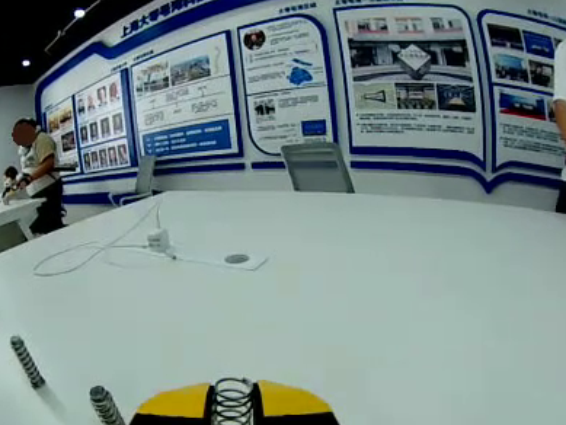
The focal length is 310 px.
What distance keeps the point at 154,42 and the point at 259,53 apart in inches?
44.31

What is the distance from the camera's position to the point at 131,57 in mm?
2547

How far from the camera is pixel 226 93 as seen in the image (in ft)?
7.579

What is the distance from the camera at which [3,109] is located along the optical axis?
2.938 meters

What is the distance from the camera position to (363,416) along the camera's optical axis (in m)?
0.185

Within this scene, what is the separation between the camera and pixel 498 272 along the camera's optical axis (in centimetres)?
39.0

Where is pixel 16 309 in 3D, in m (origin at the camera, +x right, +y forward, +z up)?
(-0.403, 0.318, -0.142)

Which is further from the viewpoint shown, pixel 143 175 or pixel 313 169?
pixel 143 175

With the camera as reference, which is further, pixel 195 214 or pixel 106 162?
pixel 106 162

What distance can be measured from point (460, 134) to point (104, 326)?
214.1cm

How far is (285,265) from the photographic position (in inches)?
18.49

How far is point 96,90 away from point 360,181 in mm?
2973

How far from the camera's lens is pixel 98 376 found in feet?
0.716

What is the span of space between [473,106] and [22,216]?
3.211 meters

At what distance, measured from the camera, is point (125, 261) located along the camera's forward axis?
511mm

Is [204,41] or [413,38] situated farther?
[204,41]

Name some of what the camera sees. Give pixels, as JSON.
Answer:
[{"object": "spring", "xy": [232, 421]}]

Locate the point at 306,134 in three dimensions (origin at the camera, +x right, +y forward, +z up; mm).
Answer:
(178, 2180, 565)
